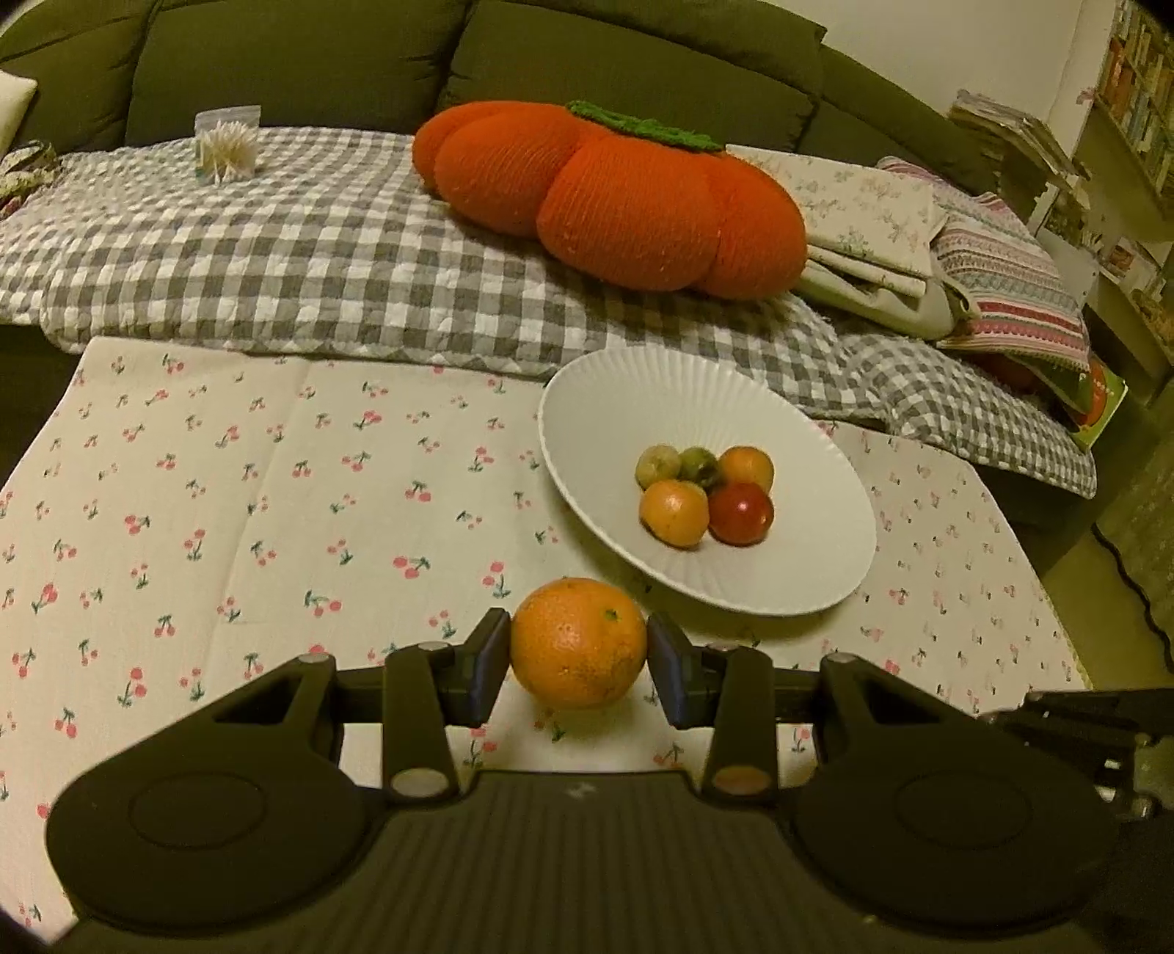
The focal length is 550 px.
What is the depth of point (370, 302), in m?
0.325
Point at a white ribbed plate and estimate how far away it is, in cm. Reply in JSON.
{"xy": [613, 402], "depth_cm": 33.3}
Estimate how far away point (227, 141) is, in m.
0.361
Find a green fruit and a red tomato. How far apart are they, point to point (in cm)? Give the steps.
Green fruit: at (658, 461), depth ≈ 30.2 cm
Red tomato: at (739, 511), depth ≈ 28.7 cm
Offset in the image plane ≈ 5.1 cm
Depth offset = 30.2 - 28.7 = 1.5 cm
Distance = √(offset in the image plane² + depth offset²) = √(5.1² + 1.5²) = 5.3 cm
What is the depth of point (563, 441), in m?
0.282
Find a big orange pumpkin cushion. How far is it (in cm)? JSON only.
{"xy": [642, 213], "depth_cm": 32.5}
